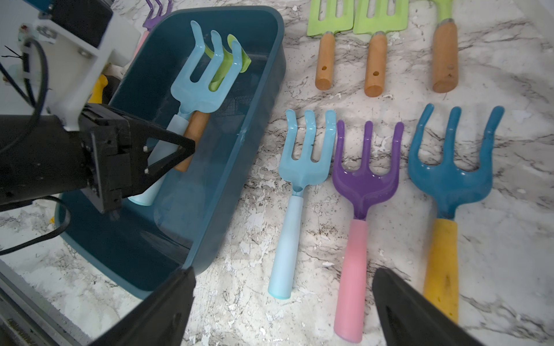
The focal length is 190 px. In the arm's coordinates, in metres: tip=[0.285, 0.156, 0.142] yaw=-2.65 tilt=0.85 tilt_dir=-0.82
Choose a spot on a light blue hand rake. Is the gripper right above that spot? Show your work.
Light blue hand rake: at (304, 172)
Spot straight below the gripper: (312, 263)
Offset right in the picture ~ -0.003 m
Offset up in the picture ~ 0.099 m
Picture right, in the arm's axes = (cos(yaw), sin(yaw)) = (cos(-2.65), sin(-2.65)) = (-0.882, -0.472)
Picture up, in the arm's axes = (-sin(yaw), cos(yaw)) = (0.472, -0.882)
Move = offset right * picture right + offset up * picture up = -0.003 * (-0.882, -0.472) + 0.099 * (0.472, -0.882) = (0.049, -0.086) m
Goal = tip + move = (0.285, 0.156) + (0.049, -0.086) = (0.334, 0.070) m
Length of the move = sqrt(0.049**2 + (-0.086)**2) = 0.099 m
Lined up (within 0.02 m)? 0.099 >= 0.02, so no
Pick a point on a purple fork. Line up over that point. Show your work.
Purple fork: at (368, 189)
Spot straight below the gripper: (312, 263)
Offset right in the picture ~ 0.066 m
Offset up in the picture ~ 0.073 m
Picture right, in the arm's axes = (cos(yaw), sin(yaw)) = (cos(-2.65), sin(-2.65)) = (-0.882, -0.472)
Picture up, in the arm's axes = (-sin(yaw), cos(yaw)) = (0.472, -0.882)
Move = offset right * picture right + offset up * picture up = 0.066 * (-0.882, -0.472) + 0.073 * (0.472, -0.882) = (-0.024, -0.096) m
Goal = tip + move = (0.285, 0.156) + (-0.024, -0.096) = (0.261, 0.060) m
Length of the move = sqrt((-0.024)**2 + (-0.096)**2) = 0.099 m
Already lined up (within 0.02 m)? 0.099 >= 0.02, so no
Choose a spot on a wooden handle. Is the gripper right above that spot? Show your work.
Wooden handle: at (445, 40)
Spot straight below the gripper: (312, 263)
Offset right in the picture ~ 0.169 m
Offset up in the picture ~ 0.231 m
Picture right, in the arm's axes = (cos(yaw), sin(yaw)) = (cos(-2.65), sin(-2.65)) = (-0.882, -0.472)
Picture up, in the arm's axes = (-sin(yaw), cos(yaw)) = (0.472, -0.882)
Move = offset right * picture right + offset up * picture up = 0.169 * (-0.882, -0.472) + 0.231 * (0.472, -0.882) = (-0.040, -0.284) m
Goal = tip + move = (0.285, 0.156) + (-0.040, -0.284) = (0.245, -0.128) m
Length of the move = sqrt((-0.040)**2 + (-0.284)**2) = 0.287 m
Lined up (within 0.02 m)? 0.287 >= 0.02, so no
